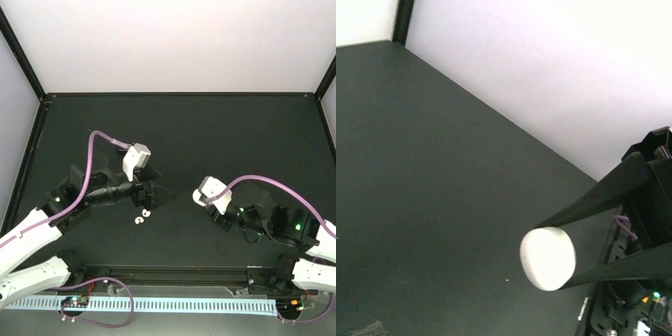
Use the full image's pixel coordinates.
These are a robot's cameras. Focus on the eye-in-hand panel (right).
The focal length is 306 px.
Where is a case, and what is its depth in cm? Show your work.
Position in the image: (547, 258)
Edge pixels: (543, 227), (553, 290)
Size in the image = √((553 - 543)² + (290 - 227)²) = 64 px
True size ≈ 4.1 cm
Depth = focal length × true size / size in the image = 306 × 4.1 / 64 = 19.6 cm
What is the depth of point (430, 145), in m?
0.574
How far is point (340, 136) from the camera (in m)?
0.499
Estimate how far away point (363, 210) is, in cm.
42.2
